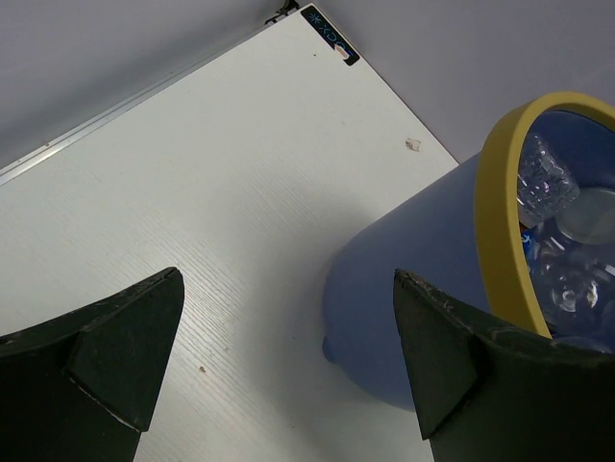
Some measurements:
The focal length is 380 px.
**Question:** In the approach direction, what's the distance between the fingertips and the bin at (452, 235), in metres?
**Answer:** 0.065

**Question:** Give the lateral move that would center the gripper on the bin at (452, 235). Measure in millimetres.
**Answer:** right: 98

